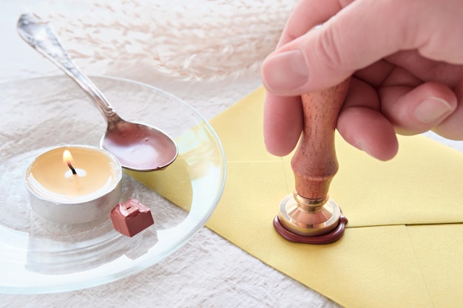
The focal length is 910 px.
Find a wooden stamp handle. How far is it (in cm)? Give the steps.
Location: (318, 142)
Edge pixels: (308, 198), (328, 89)
Size in the image = √((328 - 308)² + (198 - 89)²) = 111 px
Actual size ≈ 4.3 cm
Distance from the camera = focal length × actual size / size in the image = 910 × 4.3 / 111 = 35.3 cm
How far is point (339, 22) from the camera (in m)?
0.306
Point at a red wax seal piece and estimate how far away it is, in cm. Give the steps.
Location: (131, 217)
Edge pixels: (111, 217), (151, 217)
Size in the image = 151 - 111 = 40 px
Actual size ≈ 1.6 cm
Distance from the camera = focal length × actual size / size in the image = 910 × 1.6 / 40 = 36.4 cm
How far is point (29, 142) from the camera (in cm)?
41.8
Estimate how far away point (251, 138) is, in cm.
43.2
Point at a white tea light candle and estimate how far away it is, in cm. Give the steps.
Location: (74, 184)
Edge pixels: (27, 189), (121, 179)
Size in the image = √((121 - 27)² + (189 - 179)²) = 95 px
Actual size ≈ 3.9 cm
Distance from the camera = focal length × actual size / size in the image = 910 × 3.9 / 95 = 37.4 cm
